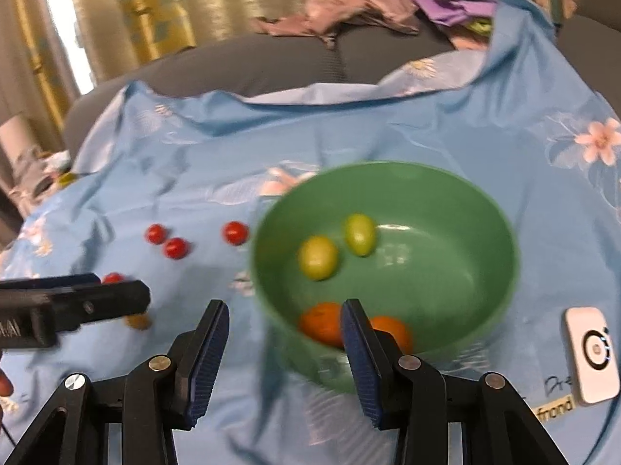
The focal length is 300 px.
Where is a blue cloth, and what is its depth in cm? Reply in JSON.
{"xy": [282, 451], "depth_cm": 16.4}
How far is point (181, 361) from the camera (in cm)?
7.6
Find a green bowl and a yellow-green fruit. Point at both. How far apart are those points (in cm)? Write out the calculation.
Green bowl: pixel (440, 269), depth ~ 24.9 cm
Yellow-green fruit: pixel (317, 256), depth ~ 26.8 cm
Offset in the image plane ~ 11.6 cm
Depth offset = 26.8 - 24.9 = 1.9 cm
Straight-line distance = sqrt(offset in the image plane**2 + depth offset**2) = sqrt(11.6**2 + 1.9**2) = 11.8 cm
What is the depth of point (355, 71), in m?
0.563
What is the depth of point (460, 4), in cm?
39.9
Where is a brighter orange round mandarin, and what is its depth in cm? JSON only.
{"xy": [392, 324], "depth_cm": 19.0}
